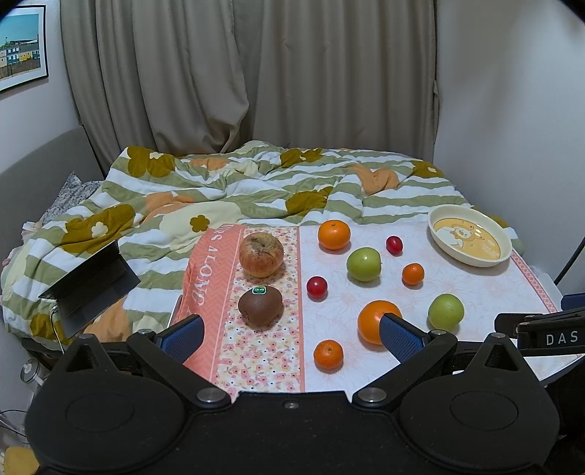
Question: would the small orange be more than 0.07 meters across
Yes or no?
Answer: no

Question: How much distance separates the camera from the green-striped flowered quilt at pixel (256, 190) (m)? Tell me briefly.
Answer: It's roughly 1.026 meters from the lens.

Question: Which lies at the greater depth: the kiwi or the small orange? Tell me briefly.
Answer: The kiwi is more distant.

